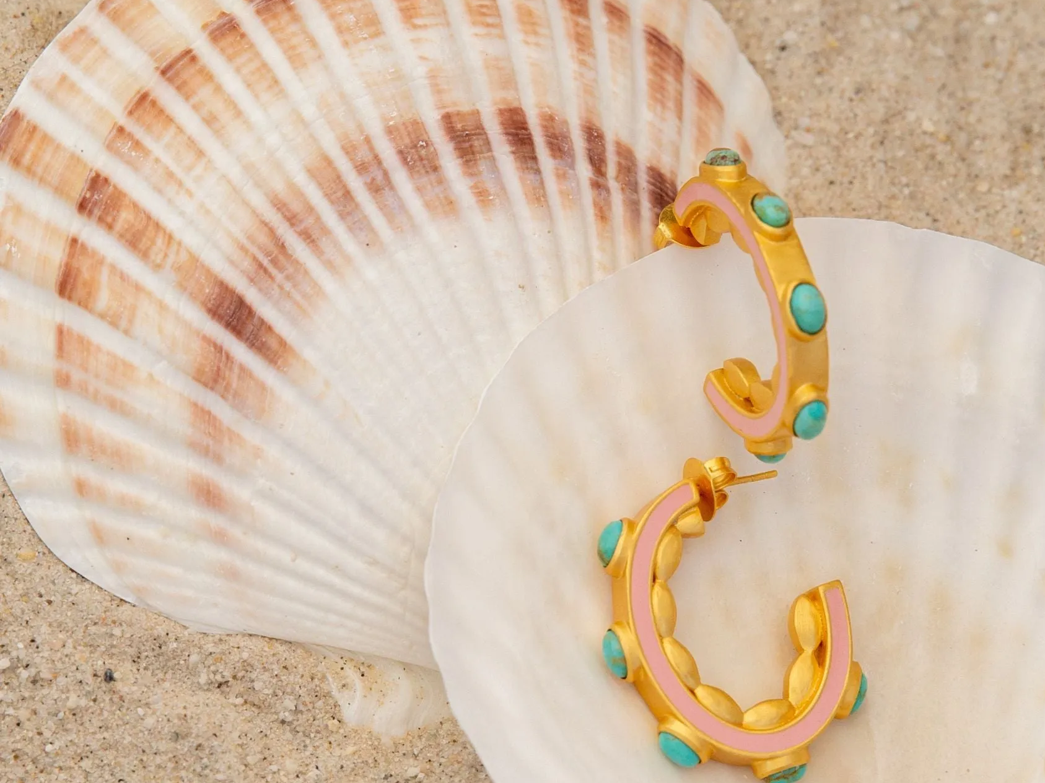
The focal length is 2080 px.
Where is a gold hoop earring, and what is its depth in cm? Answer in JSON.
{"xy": [675, 665], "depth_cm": 25.0}
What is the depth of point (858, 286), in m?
0.26
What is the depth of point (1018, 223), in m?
0.31
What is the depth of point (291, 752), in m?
0.27
